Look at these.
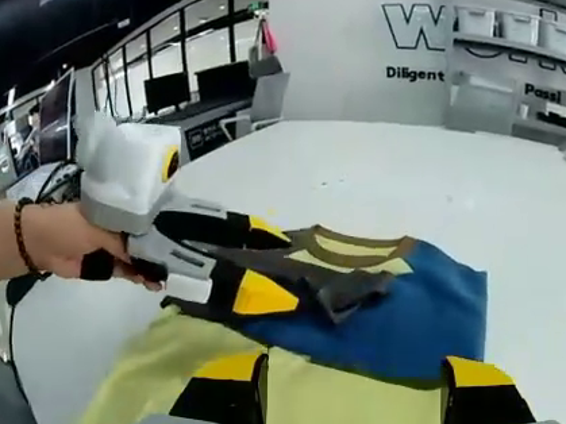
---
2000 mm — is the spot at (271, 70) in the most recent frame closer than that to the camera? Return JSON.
{"estimate": false}
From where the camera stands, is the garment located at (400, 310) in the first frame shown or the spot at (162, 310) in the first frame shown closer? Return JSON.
{"estimate": "garment located at (400, 310) in the first frame shown"}
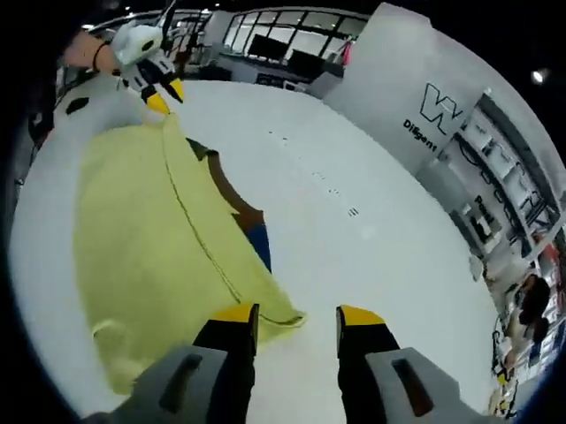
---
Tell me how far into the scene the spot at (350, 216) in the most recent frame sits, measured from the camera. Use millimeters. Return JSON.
{"estimate_mm": 282}
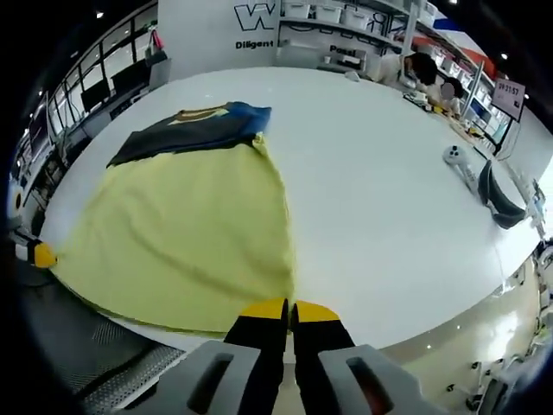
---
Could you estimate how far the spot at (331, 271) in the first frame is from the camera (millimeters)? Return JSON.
{"estimate_mm": 307}
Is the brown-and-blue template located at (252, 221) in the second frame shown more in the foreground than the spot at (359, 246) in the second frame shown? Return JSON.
{"estimate": true}
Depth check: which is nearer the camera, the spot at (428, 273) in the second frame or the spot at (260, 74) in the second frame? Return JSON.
{"estimate": "spot at (428, 273) in the second frame"}
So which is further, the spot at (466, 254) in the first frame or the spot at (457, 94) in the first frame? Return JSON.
{"estimate": "spot at (457, 94) in the first frame"}
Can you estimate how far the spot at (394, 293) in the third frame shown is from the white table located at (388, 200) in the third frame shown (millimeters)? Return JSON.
{"estimate_mm": 117}
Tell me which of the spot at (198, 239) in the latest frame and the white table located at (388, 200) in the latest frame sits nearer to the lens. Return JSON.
{"estimate": "spot at (198, 239) in the latest frame"}
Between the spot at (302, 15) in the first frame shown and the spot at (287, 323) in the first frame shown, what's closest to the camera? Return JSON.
{"estimate": "spot at (287, 323) in the first frame shown"}
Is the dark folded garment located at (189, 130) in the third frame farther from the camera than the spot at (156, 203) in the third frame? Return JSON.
{"estimate": true}
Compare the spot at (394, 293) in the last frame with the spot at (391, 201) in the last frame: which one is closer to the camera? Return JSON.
{"estimate": "spot at (394, 293) in the last frame"}
